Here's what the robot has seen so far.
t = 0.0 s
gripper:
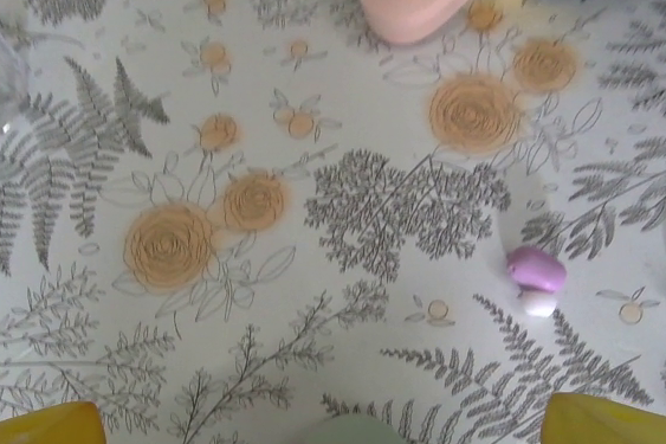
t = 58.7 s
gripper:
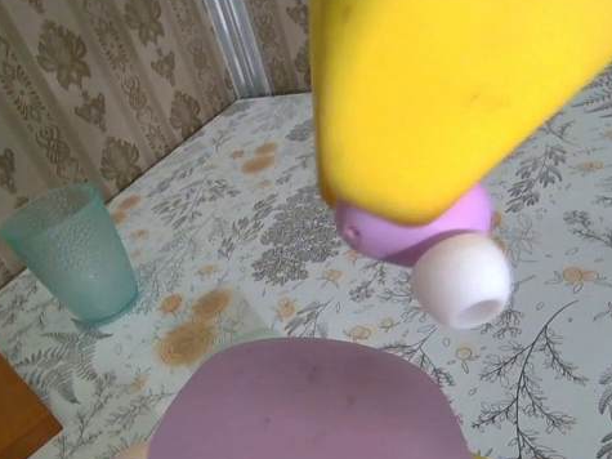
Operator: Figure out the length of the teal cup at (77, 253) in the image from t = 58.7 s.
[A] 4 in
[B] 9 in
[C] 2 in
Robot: [A]
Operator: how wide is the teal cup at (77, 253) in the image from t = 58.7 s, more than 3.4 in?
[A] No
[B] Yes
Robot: [A]
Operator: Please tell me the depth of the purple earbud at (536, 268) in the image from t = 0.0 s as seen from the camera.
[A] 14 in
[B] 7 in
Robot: [B]
